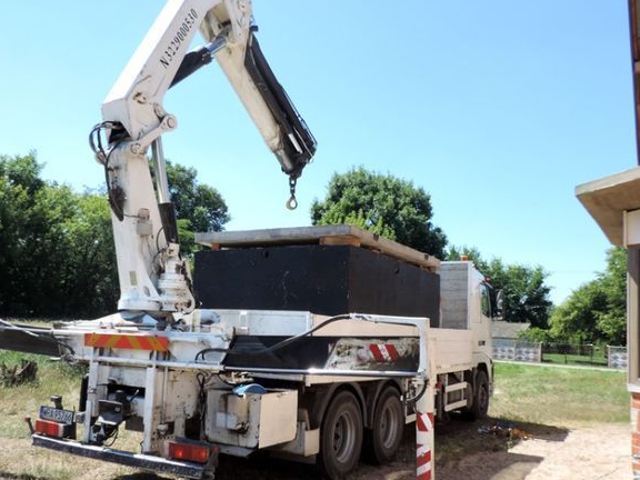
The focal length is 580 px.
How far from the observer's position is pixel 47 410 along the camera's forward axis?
5.35m

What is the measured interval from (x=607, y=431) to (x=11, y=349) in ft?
32.1

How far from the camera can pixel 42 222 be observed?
39.8 m

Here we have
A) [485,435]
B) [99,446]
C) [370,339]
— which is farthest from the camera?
[485,435]

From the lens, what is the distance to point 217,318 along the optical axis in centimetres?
615

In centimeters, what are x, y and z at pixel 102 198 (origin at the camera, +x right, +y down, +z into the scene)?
(-1708, -327, 4480)

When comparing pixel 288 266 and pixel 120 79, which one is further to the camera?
pixel 288 266

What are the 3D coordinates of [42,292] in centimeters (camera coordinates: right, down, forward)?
(-1896, 360, 3851)

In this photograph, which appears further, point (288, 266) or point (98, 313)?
point (98, 313)

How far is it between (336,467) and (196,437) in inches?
63.3

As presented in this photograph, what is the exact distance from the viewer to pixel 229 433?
16.4 feet

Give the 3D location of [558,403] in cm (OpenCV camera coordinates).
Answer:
(604, 417, 1486)

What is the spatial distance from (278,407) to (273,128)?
380cm

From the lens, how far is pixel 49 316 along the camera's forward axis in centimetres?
3695

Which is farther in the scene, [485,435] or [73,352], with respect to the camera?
[485,435]

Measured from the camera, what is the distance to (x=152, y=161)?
5.98 m

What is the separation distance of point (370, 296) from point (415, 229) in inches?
1091

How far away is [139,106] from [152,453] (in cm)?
325

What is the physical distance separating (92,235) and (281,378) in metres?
40.2

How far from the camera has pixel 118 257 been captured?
5828 millimetres

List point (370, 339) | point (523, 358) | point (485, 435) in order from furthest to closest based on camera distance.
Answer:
point (523, 358)
point (485, 435)
point (370, 339)

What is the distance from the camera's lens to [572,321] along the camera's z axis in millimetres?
46412

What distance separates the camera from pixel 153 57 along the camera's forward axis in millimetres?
5733
